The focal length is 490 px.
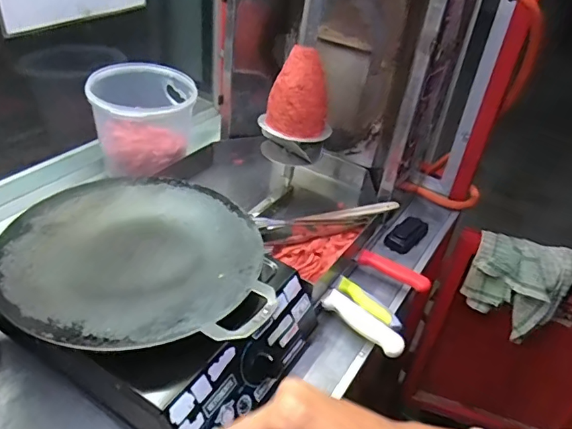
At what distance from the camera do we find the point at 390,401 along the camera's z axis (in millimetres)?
1429

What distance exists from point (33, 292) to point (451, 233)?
2.864 ft

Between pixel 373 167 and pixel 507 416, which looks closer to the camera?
pixel 373 167

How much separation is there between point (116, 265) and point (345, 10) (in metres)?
0.598

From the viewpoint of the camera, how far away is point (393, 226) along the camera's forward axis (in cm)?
98.1

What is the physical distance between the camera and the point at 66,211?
70.1cm

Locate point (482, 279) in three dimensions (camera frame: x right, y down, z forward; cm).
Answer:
(43.4, 14.4, 107.9)

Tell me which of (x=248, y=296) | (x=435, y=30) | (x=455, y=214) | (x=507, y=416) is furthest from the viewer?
(x=507, y=416)

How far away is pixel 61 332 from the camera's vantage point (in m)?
0.526

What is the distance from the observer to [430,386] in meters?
1.356

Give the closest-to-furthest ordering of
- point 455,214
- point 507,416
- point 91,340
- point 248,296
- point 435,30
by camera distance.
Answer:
point 91,340 < point 248,296 < point 435,30 < point 455,214 < point 507,416

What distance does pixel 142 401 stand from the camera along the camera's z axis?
528 millimetres

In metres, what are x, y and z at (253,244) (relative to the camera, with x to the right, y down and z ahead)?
(-0.045, 0.042, 0.681)

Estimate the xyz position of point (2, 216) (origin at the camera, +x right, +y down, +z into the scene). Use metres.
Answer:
(-0.520, 0.003, 0.893)

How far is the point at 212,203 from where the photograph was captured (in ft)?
2.475

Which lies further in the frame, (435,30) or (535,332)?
(535,332)

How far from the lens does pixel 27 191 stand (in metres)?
0.919

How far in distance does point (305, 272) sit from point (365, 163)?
33.4 cm

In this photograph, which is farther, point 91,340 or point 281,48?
point 281,48

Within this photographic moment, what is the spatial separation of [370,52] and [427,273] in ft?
1.825

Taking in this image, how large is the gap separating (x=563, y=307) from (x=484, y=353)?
22.0cm

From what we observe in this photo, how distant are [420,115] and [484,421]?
96.2 centimetres

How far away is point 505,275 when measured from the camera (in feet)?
3.461
